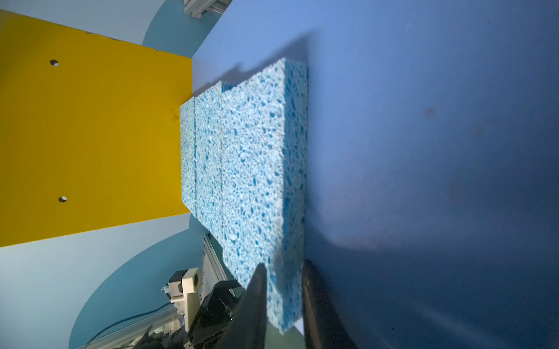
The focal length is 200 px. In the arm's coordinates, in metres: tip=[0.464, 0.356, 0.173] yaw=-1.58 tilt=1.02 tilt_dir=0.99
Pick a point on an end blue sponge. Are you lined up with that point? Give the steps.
End blue sponge: pixel (256, 166)
Going straight down, the gripper lands at: (278, 273)
Offset right in the picture: about -0.008 m
Offset up in the picture: about 0.048 m
Picture right, in the arm's axes = (cos(yaw), sin(yaw)) = (cos(-1.58), sin(-1.58)) = (-0.009, -1.000)
Picture up, in the arm's axes = (-sin(yaw), cos(yaw)) = (1.000, -0.009)
Move = offset right * picture right + offset up * picture up = -0.008 * (-0.009, -1.000) + 0.048 * (1.000, -0.009) = (0.048, 0.008) m
Target = tip + move = (0.464, 0.356) + (0.048, 0.008) = (0.512, 0.364) m
Length of the move = sqrt(0.048^2 + 0.008^2) = 0.049 m
Lined up (within 0.02 m)? 0.049 >= 0.02, so no
